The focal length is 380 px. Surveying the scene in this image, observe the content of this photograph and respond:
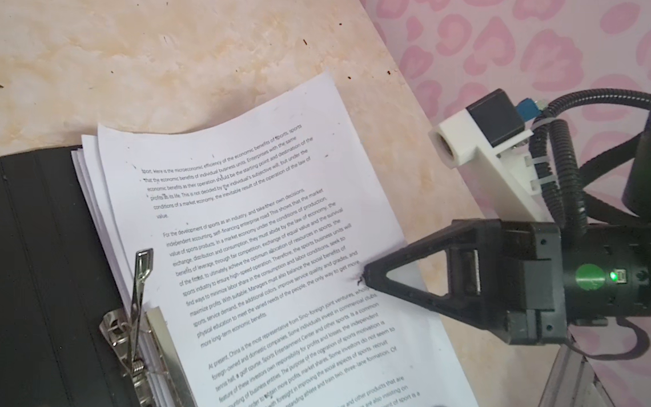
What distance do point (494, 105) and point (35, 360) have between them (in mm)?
308

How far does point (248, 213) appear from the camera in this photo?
0.293 m

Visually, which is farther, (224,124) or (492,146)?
(224,124)

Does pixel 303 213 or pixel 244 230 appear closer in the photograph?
pixel 244 230

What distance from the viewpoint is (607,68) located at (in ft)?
2.056

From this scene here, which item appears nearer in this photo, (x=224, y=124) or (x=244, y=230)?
(x=244, y=230)

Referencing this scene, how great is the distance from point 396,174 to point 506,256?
0.266m

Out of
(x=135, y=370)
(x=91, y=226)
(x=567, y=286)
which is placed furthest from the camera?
(x=567, y=286)

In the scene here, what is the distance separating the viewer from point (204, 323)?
237mm

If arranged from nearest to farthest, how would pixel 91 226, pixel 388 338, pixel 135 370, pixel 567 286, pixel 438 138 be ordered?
pixel 135 370
pixel 91 226
pixel 567 286
pixel 438 138
pixel 388 338

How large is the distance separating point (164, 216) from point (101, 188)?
0.148 ft

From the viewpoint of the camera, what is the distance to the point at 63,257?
193mm

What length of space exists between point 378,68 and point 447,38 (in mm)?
153

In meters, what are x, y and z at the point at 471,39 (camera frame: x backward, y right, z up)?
(-0.696, 0.224, 0.248)

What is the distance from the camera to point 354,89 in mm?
549

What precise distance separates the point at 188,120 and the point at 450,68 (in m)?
0.538

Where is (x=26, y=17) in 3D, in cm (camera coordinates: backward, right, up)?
(-23.7, -21.4, 12.6)

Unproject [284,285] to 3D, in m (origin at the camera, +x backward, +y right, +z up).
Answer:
(-0.289, -0.033, -0.058)

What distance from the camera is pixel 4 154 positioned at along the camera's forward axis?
193 mm

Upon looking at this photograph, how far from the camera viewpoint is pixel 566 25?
0.637 m

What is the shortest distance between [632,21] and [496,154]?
18.36 inches

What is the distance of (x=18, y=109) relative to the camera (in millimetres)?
209

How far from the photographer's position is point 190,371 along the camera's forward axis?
21.8 centimetres
